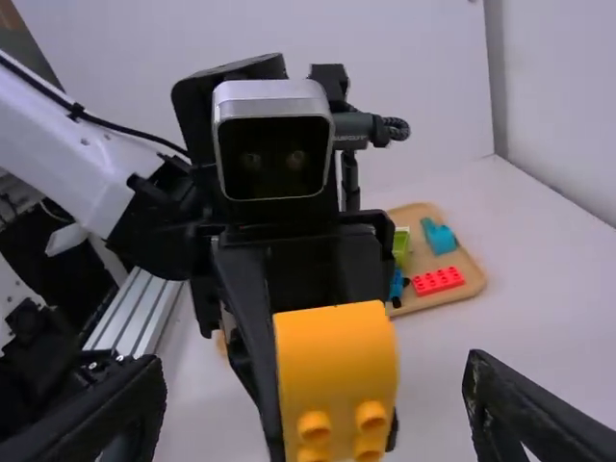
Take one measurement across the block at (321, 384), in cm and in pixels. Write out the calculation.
Physical size ≈ 3.1 cm
Opposite edges: (279, 388), (398, 379)
Size in pixels = √((398 - 279)² + (388 - 379)²) = 119 px
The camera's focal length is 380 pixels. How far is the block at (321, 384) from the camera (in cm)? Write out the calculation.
Distance = focal length × physical size / size in pixels = 380 × 3.1 / 119 = 9.9 cm
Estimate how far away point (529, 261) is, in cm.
50.6
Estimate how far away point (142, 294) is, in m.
0.671
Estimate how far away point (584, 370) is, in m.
0.360
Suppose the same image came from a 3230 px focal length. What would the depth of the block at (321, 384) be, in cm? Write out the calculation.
Distance = focal length × physical size / size in pixels = 3230 × 3.1 / 119 = 84.1 cm
